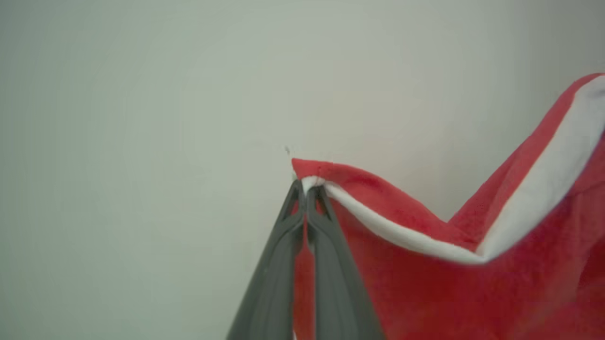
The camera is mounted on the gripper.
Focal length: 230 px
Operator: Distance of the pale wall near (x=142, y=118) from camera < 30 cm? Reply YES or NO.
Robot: YES
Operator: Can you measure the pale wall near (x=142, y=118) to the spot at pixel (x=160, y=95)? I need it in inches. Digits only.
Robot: 1.0
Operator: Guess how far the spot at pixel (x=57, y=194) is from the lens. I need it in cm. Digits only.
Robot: 18.8
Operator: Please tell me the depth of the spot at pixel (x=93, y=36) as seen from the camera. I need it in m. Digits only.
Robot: 0.188
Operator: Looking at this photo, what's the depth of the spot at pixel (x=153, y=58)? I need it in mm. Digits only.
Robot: 198
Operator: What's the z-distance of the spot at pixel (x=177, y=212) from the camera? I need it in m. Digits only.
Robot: 0.220
